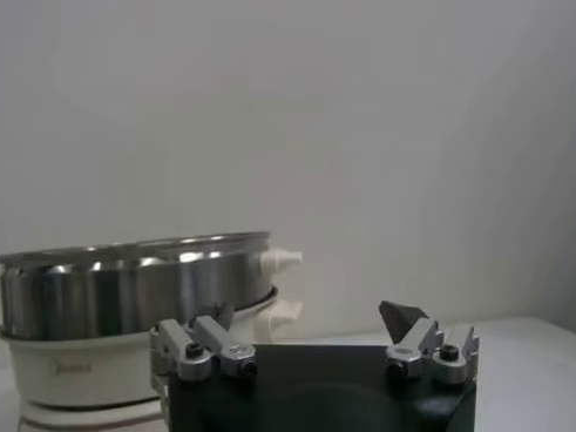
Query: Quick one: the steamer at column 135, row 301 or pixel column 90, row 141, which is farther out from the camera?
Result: pixel column 90, row 141
